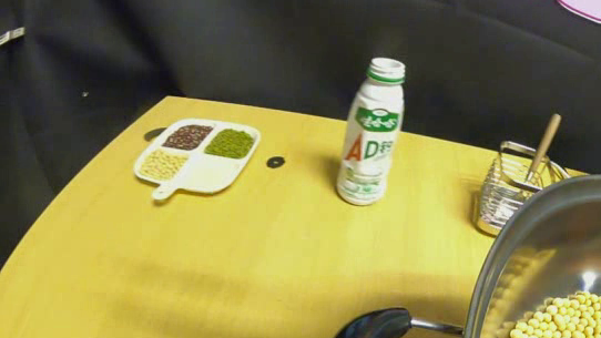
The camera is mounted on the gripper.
How far is the white bottle at column 372, row 132 from where the picture was taken, in centimeters? Roughly is fine. Format: JSON Answer: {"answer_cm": 38}
Need to know if the point at column 278, row 101 is further from the camera than the wooden table at column 142, row 317. Format: JSON Answer: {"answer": true}
Distance from camera to the point at column 204, row 329: does it exceed 19 centimetres? Format: JSON Answer: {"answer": true}
What's the depth to the point at column 326, row 201, in centimeters? Roughly is fine. Format: JSON Answer: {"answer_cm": 45}
For this image, determine the depth of the point at column 285, row 60. I need it in centimeters. Roughly is fine. Format: JSON Answer: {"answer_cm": 63}
